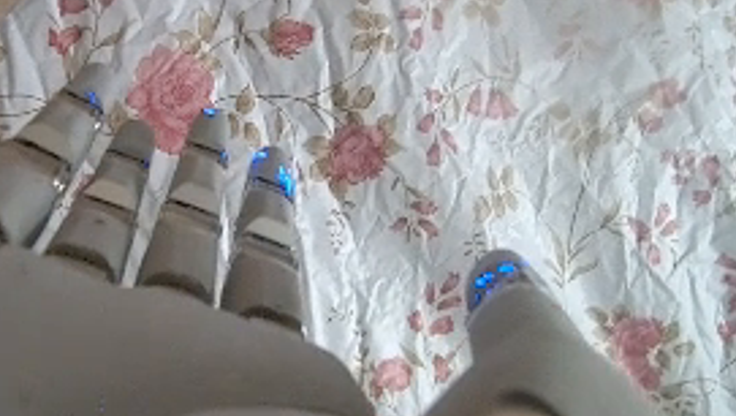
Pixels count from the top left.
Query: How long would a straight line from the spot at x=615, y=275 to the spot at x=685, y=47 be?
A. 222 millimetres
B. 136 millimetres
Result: A
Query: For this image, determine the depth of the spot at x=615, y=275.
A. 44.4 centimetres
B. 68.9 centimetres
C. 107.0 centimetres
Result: B
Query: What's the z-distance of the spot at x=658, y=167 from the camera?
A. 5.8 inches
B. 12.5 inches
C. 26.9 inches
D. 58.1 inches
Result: C
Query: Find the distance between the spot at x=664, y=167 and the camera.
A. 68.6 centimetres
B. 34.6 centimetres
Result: A
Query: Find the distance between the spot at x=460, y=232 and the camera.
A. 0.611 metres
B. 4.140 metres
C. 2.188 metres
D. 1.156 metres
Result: A
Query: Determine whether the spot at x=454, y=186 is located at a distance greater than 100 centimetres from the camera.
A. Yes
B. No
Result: B
